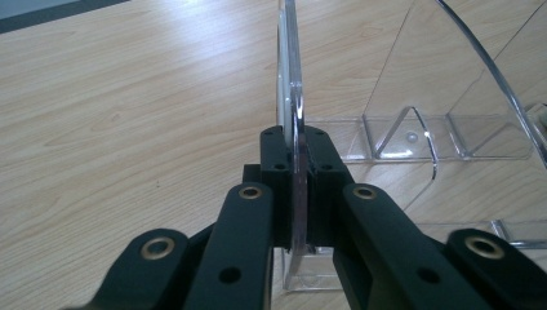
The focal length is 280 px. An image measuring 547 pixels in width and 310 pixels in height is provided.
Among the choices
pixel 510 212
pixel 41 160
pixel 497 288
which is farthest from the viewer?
pixel 41 160

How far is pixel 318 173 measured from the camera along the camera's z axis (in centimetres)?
8.3

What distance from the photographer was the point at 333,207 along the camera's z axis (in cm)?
8.4

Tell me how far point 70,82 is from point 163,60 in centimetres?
9.7

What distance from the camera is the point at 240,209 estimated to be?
7.1cm

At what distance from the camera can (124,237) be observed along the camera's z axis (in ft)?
0.666

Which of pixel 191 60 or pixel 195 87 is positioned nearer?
pixel 195 87

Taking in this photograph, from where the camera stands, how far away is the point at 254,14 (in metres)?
0.353

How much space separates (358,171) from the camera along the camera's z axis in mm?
233

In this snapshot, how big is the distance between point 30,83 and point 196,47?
17.5 cm

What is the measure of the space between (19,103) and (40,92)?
21 millimetres

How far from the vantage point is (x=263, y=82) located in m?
0.288

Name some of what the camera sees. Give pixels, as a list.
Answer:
- thin clear plate (292,78)

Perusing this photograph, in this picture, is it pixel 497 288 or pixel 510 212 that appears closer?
pixel 497 288

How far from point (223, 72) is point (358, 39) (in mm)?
161

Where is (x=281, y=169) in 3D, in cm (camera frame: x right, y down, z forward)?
(0.3, 0.4, 8.5)

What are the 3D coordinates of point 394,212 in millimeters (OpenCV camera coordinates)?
(30, 14, 69)

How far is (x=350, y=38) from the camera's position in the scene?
0.325 metres
